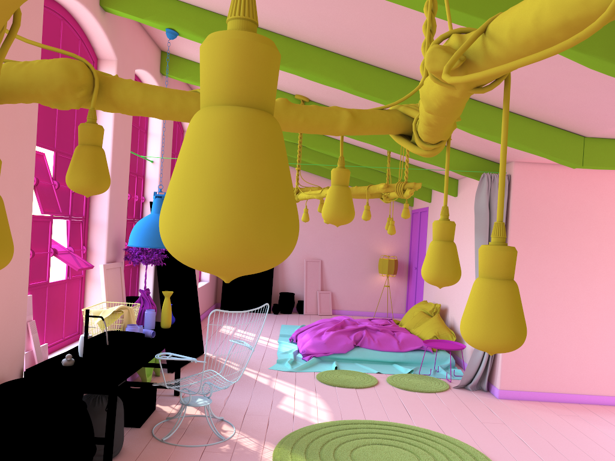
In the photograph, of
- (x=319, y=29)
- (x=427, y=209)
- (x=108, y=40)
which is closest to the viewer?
(x=319, y=29)

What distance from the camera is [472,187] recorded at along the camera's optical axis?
26.5 ft

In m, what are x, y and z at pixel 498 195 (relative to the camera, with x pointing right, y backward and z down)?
(0.31, -0.85, -0.07)

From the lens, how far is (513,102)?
4.60 metres

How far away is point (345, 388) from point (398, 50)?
13.5ft

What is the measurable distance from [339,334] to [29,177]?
5.35 meters

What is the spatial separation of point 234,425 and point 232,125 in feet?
17.1

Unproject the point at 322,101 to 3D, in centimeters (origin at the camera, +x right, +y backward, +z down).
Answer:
(19, -672, -170)

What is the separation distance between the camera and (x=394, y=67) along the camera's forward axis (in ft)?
15.4

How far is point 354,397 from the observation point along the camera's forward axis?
6.26 m

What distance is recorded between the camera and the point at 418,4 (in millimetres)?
2874

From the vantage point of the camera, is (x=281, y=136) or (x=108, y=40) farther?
(x=108, y=40)

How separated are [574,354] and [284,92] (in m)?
4.89

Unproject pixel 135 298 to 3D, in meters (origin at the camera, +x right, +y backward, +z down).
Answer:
(-2.17, -6.71, 0.77)

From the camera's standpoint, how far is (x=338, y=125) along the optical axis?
5.00 ft

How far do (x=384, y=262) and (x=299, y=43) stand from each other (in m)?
7.85

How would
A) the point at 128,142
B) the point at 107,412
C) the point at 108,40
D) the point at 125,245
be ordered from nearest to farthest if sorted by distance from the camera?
the point at 107,412, the point at 108,40, the point at 128,142, the point at 125,245

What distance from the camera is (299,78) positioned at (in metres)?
6.02

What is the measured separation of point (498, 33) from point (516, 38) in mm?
36

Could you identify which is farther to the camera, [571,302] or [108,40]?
[571,302]

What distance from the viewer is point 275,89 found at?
0.39m

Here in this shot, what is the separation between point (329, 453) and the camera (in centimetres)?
451
